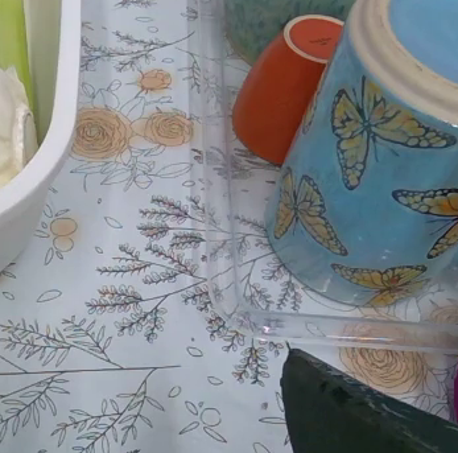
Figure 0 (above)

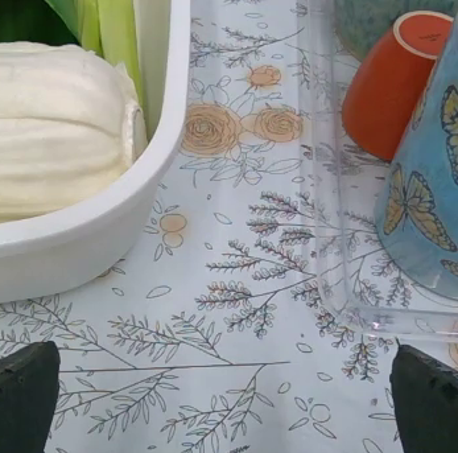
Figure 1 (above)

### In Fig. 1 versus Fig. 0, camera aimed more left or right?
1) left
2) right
1) left

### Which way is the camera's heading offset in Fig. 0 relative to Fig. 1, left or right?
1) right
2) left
1) right

